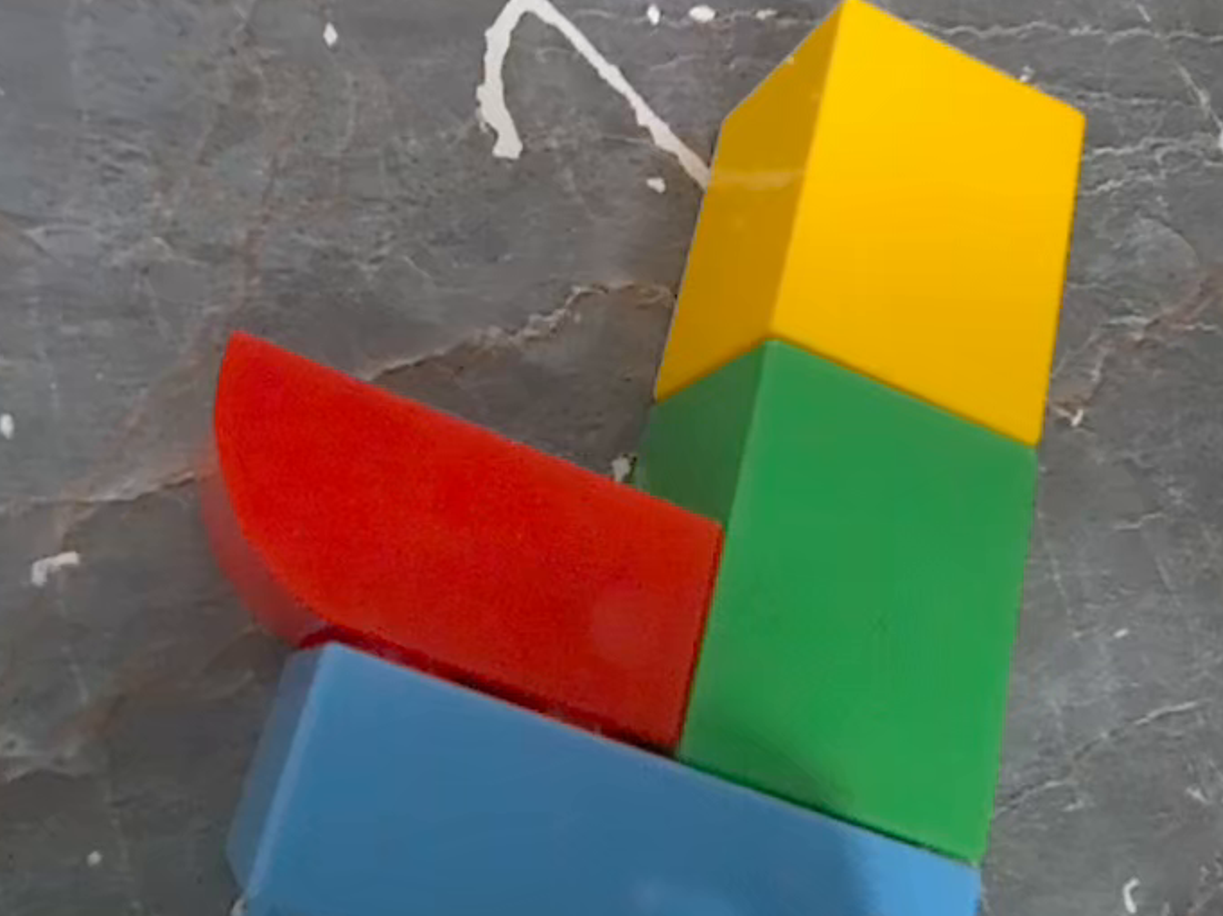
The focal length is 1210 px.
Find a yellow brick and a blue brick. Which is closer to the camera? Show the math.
Yellow brick: pixel (891, 203), depth ~ 12.6 cm
Blue brick: pixel (591, 893), depth ~ 10.0 cm
Compare the depths: 10.0 < 12.6
Answer: blue brick
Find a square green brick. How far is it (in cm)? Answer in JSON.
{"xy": [866, 496], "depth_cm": 11.7}
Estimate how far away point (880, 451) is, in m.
0.119
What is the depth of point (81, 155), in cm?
13.3
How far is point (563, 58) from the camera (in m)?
0.155
